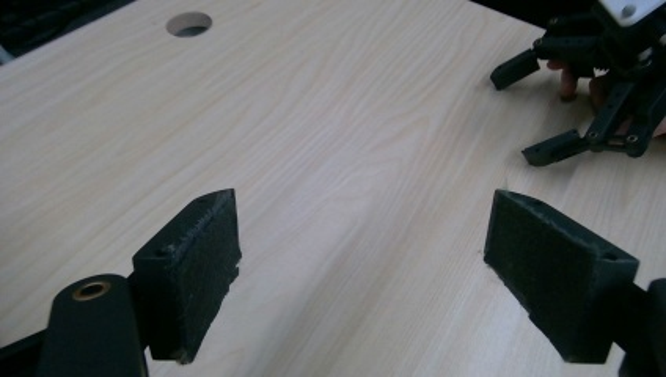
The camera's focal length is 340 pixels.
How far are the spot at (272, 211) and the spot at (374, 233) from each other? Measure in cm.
~7.7 centimeters.
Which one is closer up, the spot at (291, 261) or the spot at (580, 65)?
The spot at (291, 261).
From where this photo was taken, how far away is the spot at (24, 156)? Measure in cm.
~27.4 centimeters.
